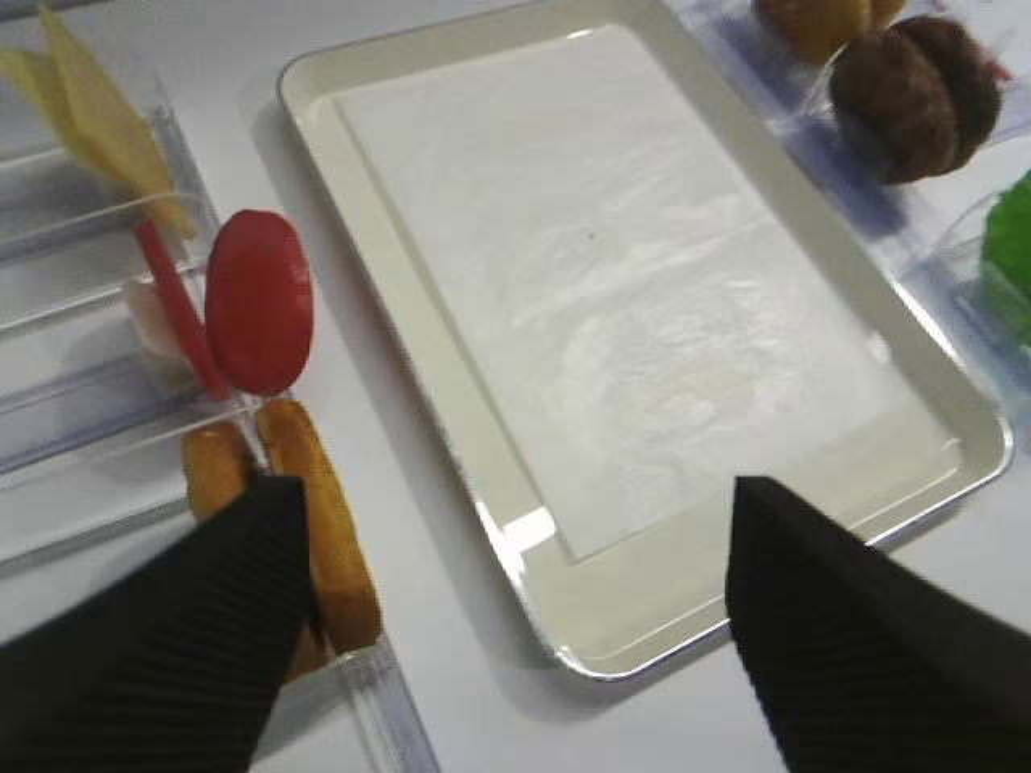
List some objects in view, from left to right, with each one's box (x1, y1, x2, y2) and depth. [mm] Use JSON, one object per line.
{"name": "clear plastic container", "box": [0, 40, 437, 773], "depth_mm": 345}
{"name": "yellow toy food", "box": [0, 6, 195, 238], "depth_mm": 335}
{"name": "red toy food", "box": [135, 219, 230, 401], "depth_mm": 306}
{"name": "red toy food", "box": [205, 211, 314, 396], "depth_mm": 337}
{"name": "orange toy food", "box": [256, 399, 382, 654], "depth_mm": 252}
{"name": "beige rectangular tray", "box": [280, 0, 1012, 680], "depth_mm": 420}
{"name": "clear plastic container", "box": [667, 0, 1031, 253], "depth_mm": 506}
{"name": "brown toy food", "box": [830, 16, 1000, 184], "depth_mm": 409}

